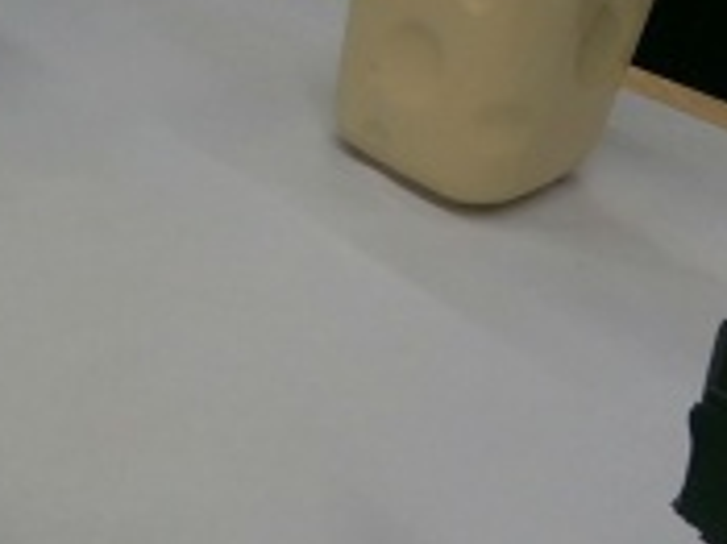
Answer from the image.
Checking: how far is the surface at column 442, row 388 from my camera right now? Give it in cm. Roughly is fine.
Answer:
25 centimetres
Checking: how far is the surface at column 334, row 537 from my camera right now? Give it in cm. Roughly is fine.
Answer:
20 centimetres
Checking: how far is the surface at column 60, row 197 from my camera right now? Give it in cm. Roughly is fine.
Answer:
30 centimetres
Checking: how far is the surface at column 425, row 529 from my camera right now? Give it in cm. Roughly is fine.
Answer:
21 centimetres
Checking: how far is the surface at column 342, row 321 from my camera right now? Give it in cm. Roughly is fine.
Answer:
27 centimetres
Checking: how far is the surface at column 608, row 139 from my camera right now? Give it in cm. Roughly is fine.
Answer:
42 centimetres
